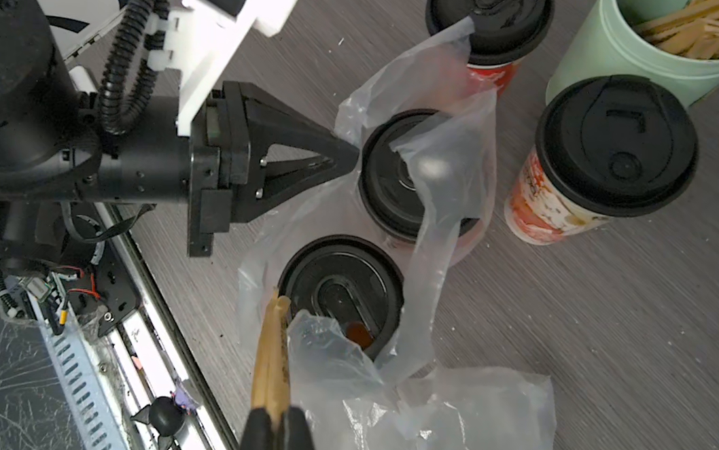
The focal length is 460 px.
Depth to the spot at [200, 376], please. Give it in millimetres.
480 millimetres.
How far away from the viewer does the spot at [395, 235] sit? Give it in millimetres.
315 millimetres.
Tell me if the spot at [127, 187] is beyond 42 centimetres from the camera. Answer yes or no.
No.
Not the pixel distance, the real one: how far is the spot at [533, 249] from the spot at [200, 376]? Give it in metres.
0.356 metres.
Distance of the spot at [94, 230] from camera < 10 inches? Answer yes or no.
No.
